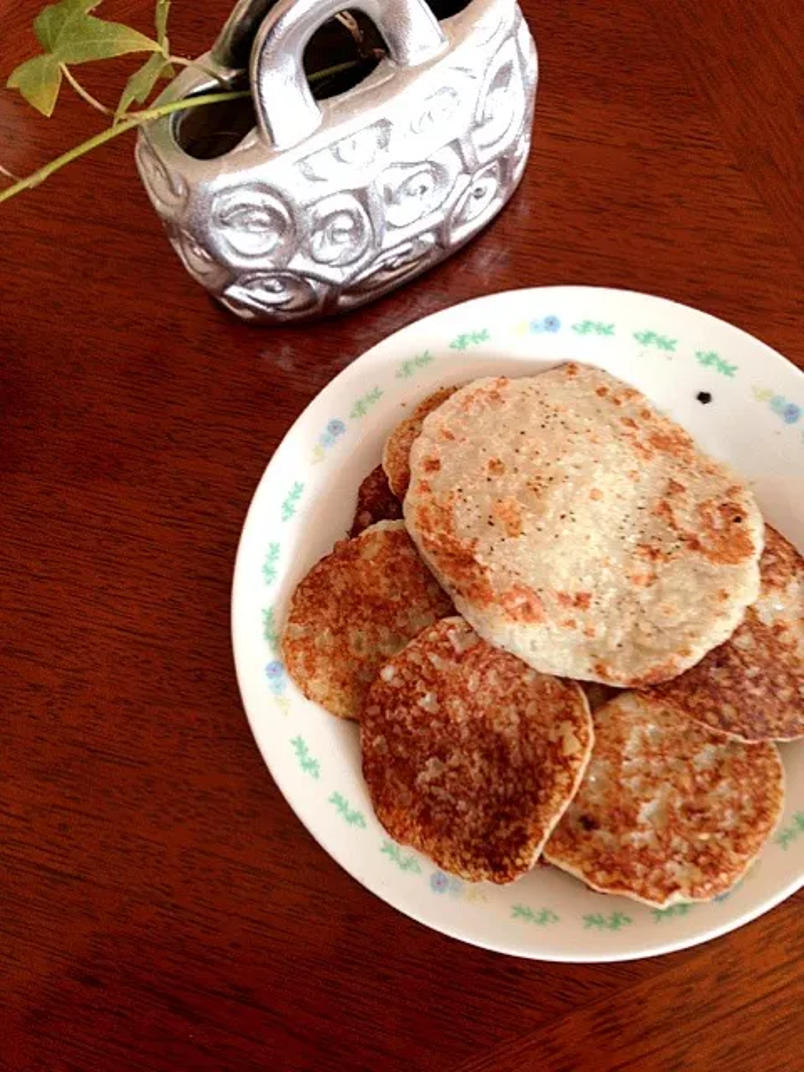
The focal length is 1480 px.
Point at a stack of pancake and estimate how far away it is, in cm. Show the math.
Pixel: (560, 640)
Opposite edges: (414, 414), (726, 886)
Size in the image = √((726 − 414)² + (886 − 414)²) = 566 px
Physical size ≈ 19.4 cm
Depth = focal length × physical size ÷ size in the image = 1480 × 19.4 ÷ 566 = 50.7 cm
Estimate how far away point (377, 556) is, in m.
0.53
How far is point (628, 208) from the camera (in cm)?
58.3
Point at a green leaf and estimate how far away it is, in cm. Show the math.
Pixel: (99, 41)
Opposite edges: (56, 42), (158, 42)
Size in the image = 158 − 56 = 102 px
Physical size ≈ 3.2 cm
Depth = focal length × physical size ÷ size in the image = 1480 × 3.2 ÷ 102 = 46.4 cm
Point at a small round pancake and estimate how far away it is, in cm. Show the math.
Pixel: (582, 528)
Opposite edges: (424, 427), (739, 622)
Size in the image = √((739 − 424)² + (622 − 427)²) = 370 px
Physical size ≈ 12.7 cm
Depth = focal length × physical size ÷ size in the image = 1480 × 12.7 ÷ 370 = 50.8 cm
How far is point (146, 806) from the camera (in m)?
0.54
